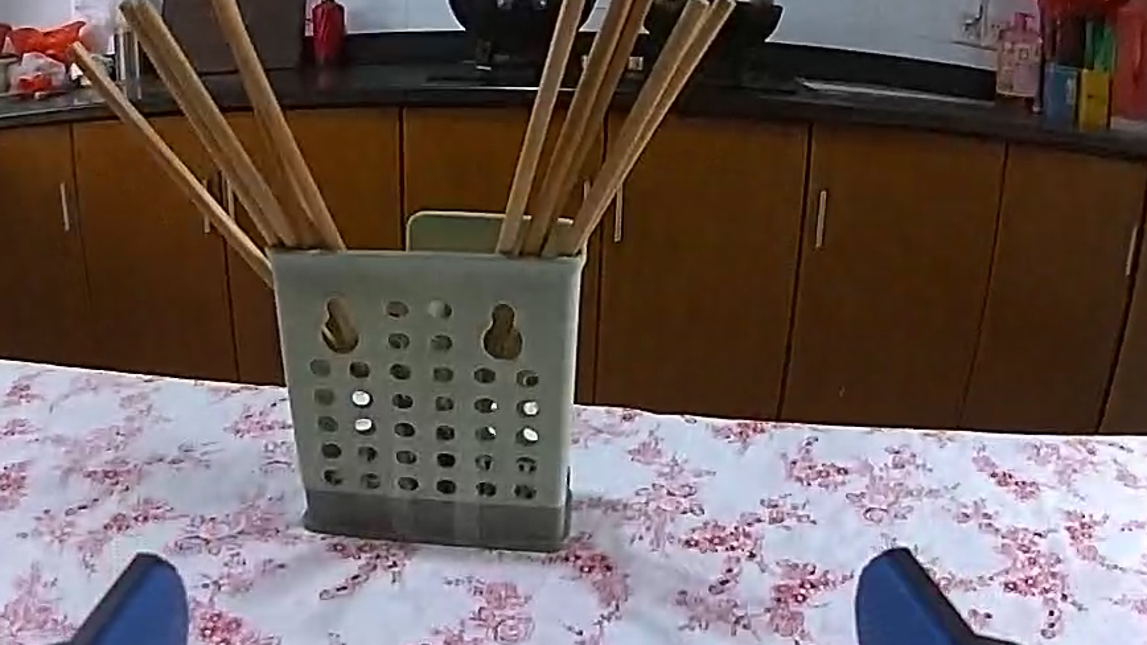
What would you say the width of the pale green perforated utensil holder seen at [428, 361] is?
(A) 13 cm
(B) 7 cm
A
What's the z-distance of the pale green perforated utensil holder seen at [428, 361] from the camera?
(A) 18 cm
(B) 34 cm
B
